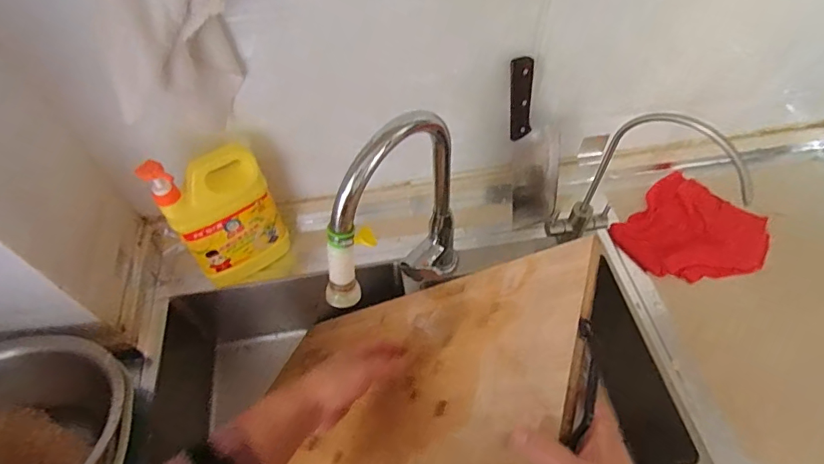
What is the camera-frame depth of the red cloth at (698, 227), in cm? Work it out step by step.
Edges: (644, 198), (765, 261)
Actual size parallel to the image plane ≈ 23.3 cm
Apparent size = √((765 − 644)² + (261 − 198)²) = 136 px
Focal length ≈ 480 px
Distance = focal length × actual size ÷ apparent size = 480 × 23.3 ÷ 136 = 82.2 cm
